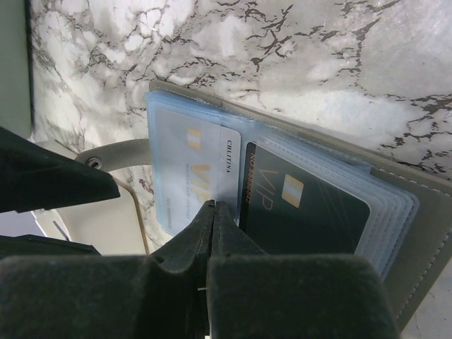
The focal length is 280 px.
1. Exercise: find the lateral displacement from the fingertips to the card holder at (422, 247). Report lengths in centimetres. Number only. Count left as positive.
-6.6
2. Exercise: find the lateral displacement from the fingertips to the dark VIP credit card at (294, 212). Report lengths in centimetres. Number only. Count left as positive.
-3.1
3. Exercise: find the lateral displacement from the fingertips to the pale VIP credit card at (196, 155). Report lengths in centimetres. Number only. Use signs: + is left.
+1.1
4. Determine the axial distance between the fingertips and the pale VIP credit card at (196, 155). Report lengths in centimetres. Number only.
1.9
